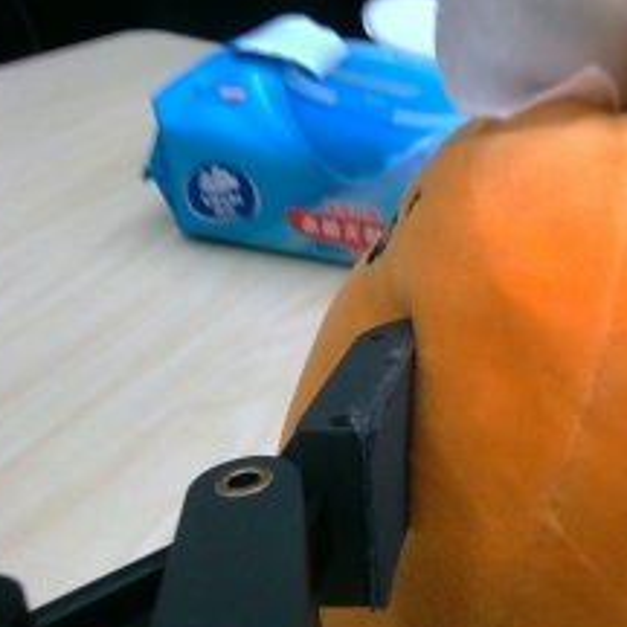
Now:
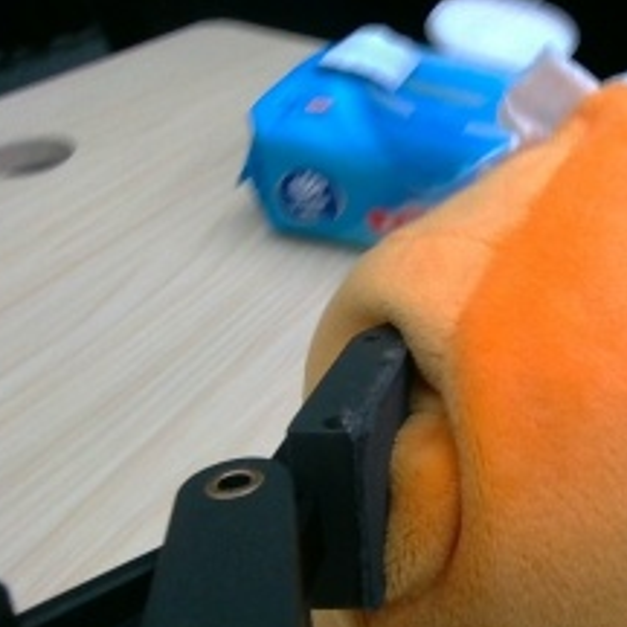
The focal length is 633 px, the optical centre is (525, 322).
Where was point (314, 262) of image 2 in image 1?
[231, 265]
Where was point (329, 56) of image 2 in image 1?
[246, 41]
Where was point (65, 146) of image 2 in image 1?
out of view
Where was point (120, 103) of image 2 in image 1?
[29, 105]
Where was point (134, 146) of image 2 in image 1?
[38, 148]
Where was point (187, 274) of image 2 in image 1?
[79, 281]
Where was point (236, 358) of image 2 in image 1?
[125, 372]
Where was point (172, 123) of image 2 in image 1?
[85, 126]
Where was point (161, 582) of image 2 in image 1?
on the gripper
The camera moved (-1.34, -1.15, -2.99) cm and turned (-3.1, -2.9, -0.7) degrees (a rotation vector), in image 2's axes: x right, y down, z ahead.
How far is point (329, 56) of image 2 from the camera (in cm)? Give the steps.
In image 1: (246, 41)
Lens distortion: small
With the camera's turn undone = (246, 41) rotated by (3.1, 2.9, 0.7) degrees = (280, 2)
Disparity in y = 2 - 56 = -54 px
Pixels from centre = 2 - 322 = -320 px
Depth = (focal length * move down - pixels from centre * move ahead) / disparity = (633 * (-1.15) - (-320) * (-2.99)) / (-54) = (-727.95 - 956.8) / (-54) = -1684.75 / (-54) = 31.2 cm
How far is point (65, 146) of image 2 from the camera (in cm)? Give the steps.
In image 1: out of view, so can't triangulate
Estimated depth ≈ 39.7 cm
